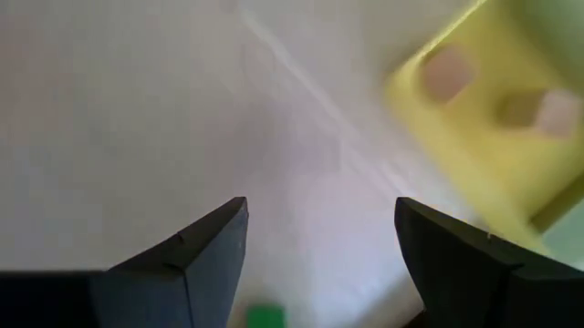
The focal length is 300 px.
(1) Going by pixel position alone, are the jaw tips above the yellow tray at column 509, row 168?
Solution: no
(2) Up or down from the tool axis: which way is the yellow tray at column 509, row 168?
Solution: down
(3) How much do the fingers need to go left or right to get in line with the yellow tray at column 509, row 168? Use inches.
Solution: 6.5 inches right
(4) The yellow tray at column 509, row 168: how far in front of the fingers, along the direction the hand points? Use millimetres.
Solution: 125 millimetres
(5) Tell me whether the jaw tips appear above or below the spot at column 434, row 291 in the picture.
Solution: above
